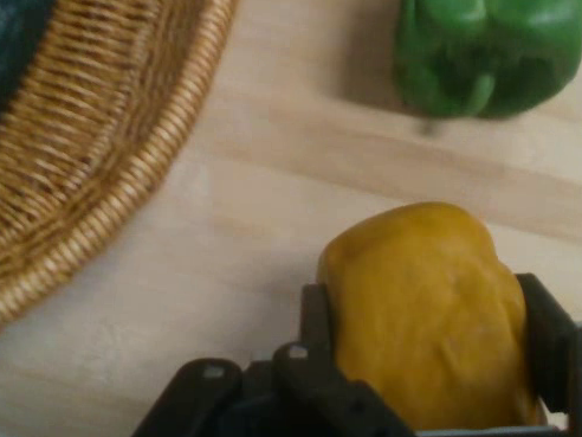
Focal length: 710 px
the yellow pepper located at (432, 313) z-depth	16.3cm
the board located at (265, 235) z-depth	26.8cm
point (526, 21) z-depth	21.9cm
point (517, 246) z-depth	26.4cm
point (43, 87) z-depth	27.7cm
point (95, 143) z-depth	27.2cm
